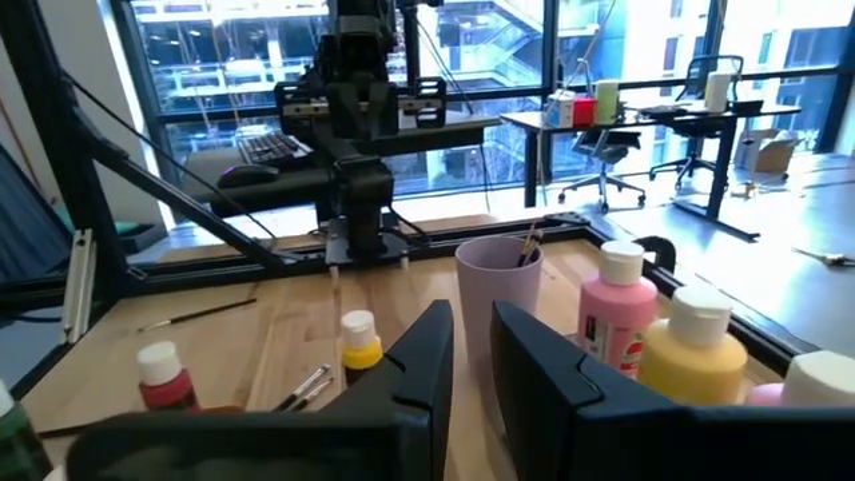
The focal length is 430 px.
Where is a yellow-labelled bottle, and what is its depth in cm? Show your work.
Location: (364, 346)
Edges: (343, 348), (380, 347)
Span in pixels = sqrt((380 - 343)^2 + (348 - 347)^2) = 37 px
Physical span ≈ 3.0 cm
Depth = focal length * physical span / span in pixels = 430 * 3.0 / 37 = 34.9 cm
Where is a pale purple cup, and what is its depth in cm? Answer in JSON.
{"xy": [490, 278], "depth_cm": 34.9}
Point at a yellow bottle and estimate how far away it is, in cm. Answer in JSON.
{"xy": [692, 354], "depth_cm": 21.7}
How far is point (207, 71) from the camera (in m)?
3.122
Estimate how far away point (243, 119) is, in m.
3.253
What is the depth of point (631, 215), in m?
3.181
